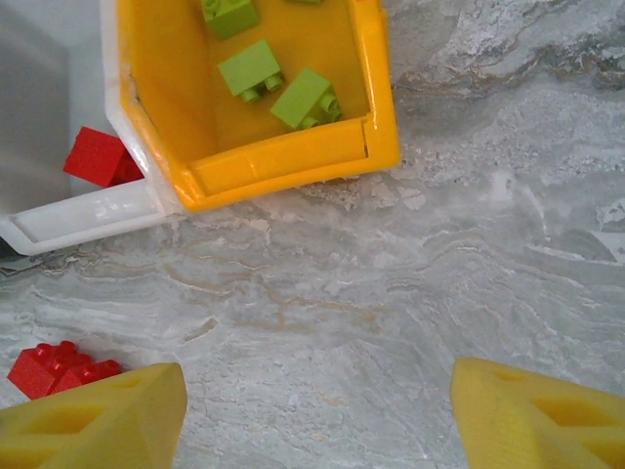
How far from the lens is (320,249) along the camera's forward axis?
223 millimetres

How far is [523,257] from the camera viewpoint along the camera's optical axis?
0.638 ft

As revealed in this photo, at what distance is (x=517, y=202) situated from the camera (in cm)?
20.0

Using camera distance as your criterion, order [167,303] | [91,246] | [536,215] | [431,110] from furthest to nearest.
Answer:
[91,246] → [167,303] → [431,110] → [536,215]

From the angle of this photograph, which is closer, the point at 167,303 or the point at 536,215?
the point at 536,215

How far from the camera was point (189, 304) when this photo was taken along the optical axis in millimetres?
238

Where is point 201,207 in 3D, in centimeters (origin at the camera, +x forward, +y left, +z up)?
(20.9, 6.1, 1.5)

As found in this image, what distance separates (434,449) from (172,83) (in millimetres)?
235

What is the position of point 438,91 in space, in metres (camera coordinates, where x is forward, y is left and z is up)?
(0.221, -0.073, 0.083)

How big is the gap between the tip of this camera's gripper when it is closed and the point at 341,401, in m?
0.125

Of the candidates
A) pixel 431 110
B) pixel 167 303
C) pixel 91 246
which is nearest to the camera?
pixel 431 110

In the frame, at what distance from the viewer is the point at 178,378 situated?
9.1 cm

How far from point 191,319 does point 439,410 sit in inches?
5.94

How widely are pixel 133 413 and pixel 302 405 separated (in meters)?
0.155

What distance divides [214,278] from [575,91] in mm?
230

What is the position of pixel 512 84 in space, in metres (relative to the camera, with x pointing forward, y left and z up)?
(0.211, -0.111, 0.084)

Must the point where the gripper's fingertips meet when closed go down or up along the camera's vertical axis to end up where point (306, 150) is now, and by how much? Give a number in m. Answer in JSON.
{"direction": "up", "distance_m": 0.077}

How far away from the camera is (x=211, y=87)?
25.5 centimetres

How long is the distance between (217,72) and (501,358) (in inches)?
9.57

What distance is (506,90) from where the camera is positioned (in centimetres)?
21.1

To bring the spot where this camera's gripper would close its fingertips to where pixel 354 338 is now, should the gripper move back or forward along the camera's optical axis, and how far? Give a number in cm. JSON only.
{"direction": "forward", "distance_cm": 11.6}

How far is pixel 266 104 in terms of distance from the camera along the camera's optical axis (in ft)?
0.797

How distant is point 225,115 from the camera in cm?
24.9

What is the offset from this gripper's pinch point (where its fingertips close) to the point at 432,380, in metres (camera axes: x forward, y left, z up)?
(0.102, -0.060, -0.040)

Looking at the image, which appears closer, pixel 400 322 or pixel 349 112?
pixel 400 322

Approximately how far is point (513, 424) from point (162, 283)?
22.3cm

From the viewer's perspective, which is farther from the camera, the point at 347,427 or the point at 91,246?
the point at 91,246
